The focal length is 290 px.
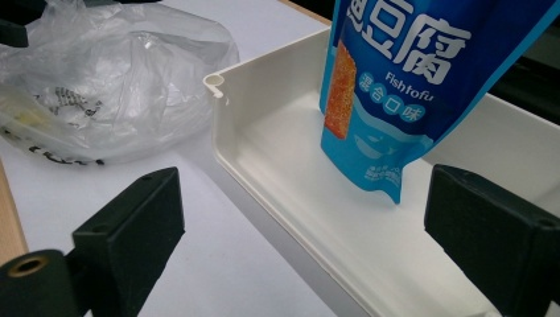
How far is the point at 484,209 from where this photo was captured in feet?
0.238

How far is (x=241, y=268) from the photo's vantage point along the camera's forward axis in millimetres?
234

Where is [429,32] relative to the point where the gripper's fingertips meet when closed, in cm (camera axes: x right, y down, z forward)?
(8.4, -8.6, 6.3)

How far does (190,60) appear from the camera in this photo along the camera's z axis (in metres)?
0.270

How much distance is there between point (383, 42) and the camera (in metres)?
0.202

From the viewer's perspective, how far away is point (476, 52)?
16.8 cm

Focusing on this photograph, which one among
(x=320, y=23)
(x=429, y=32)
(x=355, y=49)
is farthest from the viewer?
(x=320, y=23)

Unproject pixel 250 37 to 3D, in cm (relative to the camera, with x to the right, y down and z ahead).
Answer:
(-4.8, -20.7, 48.6)

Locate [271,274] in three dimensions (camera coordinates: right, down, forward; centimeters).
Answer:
(-0.6, 9.3, 23.2)

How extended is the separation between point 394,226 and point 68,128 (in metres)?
0.320

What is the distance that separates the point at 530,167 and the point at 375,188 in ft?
0.453

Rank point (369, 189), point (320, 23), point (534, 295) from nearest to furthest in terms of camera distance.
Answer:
point (534, 295) < point (369, 189) < point (320, 23)

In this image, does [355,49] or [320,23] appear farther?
[320,23]

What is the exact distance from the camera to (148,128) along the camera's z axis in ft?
0.886

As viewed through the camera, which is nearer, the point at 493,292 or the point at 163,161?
the point at 493,292

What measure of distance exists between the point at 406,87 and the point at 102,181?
0.284 metres

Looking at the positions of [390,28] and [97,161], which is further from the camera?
[97,161]

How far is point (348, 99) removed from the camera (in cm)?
25.7

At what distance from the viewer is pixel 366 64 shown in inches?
8.77

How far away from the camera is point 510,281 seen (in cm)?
6.7

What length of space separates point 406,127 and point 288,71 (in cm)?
16.2

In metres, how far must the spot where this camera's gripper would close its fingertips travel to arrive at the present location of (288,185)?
0.179

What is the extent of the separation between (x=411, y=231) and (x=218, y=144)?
19.9 centimetres

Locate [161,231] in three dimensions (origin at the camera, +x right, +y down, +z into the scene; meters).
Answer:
(-0.033, 0.020, 0.079)

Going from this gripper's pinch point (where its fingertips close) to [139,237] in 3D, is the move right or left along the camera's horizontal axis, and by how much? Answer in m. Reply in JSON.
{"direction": "left", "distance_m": 0.043}

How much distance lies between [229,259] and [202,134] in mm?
152

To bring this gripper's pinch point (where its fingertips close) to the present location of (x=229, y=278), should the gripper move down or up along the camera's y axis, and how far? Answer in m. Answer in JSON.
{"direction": "down", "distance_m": 0.087}
